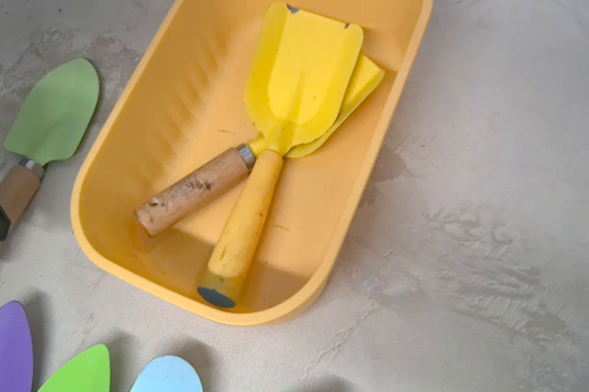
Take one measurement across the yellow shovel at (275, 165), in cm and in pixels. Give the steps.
Real size ≈ 18.8 cm
Opposite edges: (244, 282), (317, 14)
Apparent size = √((317 - 244)² + (282 - 14)²) = 278 px
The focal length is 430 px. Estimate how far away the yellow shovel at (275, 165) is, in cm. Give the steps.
Distance from the camera = focal length · real size / apparent size = 430 · 18.8 / 278 = 29.1 cm
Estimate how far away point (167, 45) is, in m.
0.293
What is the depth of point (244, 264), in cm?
26.6
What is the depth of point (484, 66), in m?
0.311
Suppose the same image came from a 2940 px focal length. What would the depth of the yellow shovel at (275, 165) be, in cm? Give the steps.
Distance from the camera = focal length · real size / apparent size = 2940 · 18.8 / 278 = 198.8 cm
